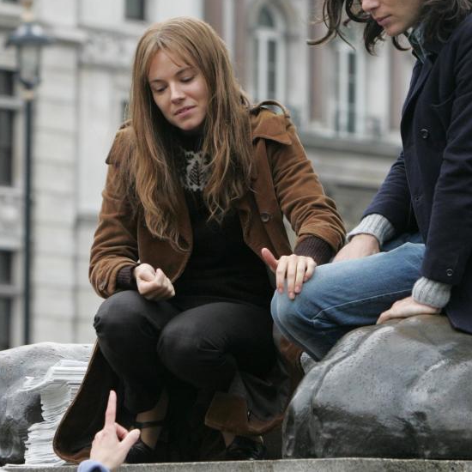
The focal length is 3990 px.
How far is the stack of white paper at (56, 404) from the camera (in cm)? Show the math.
Edge pixels: (61, 359), (36, 466)
Physical size ≈ 33.0 cm
Size in pixels = √((61 - 36)² + (466 - 359)²) = 110 px
Depth = focal length × physical size / size in pixels = 3990 × 33.0 / 110 = 1197.0 cm
